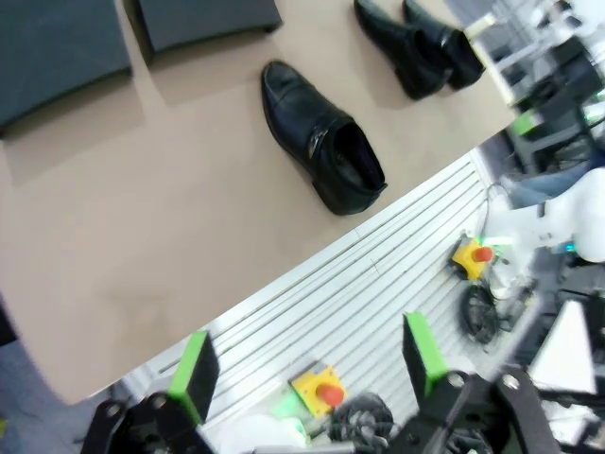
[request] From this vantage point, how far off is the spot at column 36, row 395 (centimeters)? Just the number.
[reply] 92.7
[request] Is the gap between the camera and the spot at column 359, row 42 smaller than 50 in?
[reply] Yes
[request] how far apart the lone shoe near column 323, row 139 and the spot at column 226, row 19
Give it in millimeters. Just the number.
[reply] 238
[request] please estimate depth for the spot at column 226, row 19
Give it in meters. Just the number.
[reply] 0.434
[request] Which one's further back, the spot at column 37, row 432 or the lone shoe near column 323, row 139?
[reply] spot at column 37, row 432
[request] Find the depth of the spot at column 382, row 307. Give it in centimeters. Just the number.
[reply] 71.2
